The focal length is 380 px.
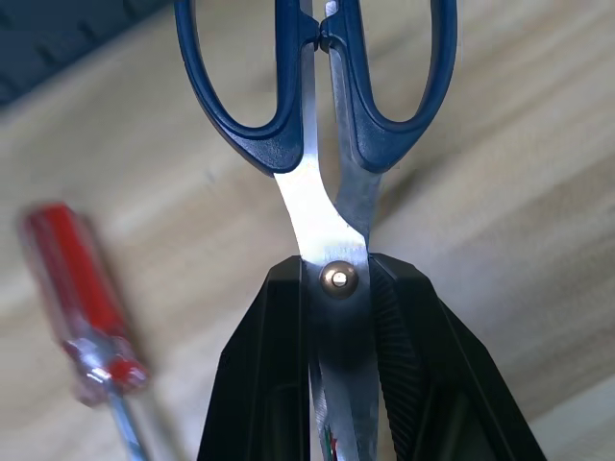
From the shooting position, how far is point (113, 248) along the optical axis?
169mm

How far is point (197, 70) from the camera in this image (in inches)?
3.54

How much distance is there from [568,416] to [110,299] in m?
0.174

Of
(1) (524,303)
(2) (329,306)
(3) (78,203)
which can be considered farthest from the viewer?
(3) (78,203)

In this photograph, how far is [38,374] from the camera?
0.519 ft

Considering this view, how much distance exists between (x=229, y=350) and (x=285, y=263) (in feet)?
0.087

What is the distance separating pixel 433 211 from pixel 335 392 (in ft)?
0.273

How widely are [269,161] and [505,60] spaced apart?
12.7cm

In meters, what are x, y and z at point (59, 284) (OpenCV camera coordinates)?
(-0.103, 0.022, 0.155)

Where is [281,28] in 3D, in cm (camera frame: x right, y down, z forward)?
(-0.7, -5.2, 9.6)

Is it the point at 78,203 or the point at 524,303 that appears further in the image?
the point at 78,203

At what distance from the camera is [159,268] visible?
0.529 feet

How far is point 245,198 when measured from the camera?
16.1 centimetres

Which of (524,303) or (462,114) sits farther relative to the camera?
(462,114)

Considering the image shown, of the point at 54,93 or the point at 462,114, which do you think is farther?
the point at 54,93

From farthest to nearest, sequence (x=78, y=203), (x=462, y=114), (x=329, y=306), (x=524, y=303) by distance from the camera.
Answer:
1. (x=78, y=203)
2. (x=462, y=114)
3. (x=524, y=303)
4. (x=329, y=306)

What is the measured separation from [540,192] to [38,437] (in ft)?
0.719

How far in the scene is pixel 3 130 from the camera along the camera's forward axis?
20.2 centimetres

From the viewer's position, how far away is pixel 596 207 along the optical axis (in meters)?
0.135

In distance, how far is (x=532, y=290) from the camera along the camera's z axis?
0.432 feet

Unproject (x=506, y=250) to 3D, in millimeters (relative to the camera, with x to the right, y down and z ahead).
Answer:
(72, 6, 136)

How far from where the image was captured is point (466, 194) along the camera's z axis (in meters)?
0.144

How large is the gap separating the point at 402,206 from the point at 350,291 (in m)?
0.068
